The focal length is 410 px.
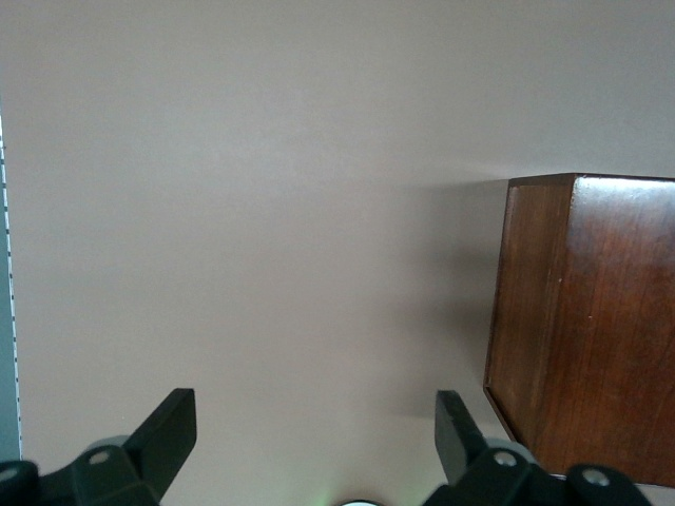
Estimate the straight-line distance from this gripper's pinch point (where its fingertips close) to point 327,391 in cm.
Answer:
56.8

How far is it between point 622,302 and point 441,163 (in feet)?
1.026

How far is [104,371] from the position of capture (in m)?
0.735

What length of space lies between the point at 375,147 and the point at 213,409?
53.5 centimetres

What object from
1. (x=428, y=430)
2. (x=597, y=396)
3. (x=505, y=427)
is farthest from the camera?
(x=428, y=430)

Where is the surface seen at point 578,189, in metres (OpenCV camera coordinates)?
(0.246, -0.071, 0.419)

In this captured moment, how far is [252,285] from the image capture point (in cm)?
68.7

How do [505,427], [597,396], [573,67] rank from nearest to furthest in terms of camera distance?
[597,396], [505,427], [573,67]

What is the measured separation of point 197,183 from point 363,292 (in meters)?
0.324

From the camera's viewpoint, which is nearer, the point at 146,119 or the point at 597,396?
the point at 597,396

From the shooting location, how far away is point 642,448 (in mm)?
457

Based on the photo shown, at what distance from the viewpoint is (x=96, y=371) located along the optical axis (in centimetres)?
73.6

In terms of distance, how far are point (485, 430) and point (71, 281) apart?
2.510 ft

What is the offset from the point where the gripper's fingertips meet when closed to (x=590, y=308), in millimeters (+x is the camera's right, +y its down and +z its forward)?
(279, -7, 273)

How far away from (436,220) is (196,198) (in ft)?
1.281

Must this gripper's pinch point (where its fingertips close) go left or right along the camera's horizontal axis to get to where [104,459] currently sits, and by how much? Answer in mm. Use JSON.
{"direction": "left", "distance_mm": 53}

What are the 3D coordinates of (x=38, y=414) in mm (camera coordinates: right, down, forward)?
(-567, 295, 760)

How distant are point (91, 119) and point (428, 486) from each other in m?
0.851

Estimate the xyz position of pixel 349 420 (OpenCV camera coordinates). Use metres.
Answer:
(0.015, 0.284, 0.711)

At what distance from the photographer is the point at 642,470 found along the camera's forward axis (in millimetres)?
462

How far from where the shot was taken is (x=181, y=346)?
0.715 m

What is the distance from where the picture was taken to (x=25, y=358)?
0.744 meters

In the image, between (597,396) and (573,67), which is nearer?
(597,396)

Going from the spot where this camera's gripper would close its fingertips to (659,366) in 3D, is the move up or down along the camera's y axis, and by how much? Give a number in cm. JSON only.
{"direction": "down", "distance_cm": 5.6}

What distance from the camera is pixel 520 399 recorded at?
52.0 centimetres

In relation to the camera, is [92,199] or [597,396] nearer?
[597,396]

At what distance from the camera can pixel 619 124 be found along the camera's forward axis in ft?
1.977
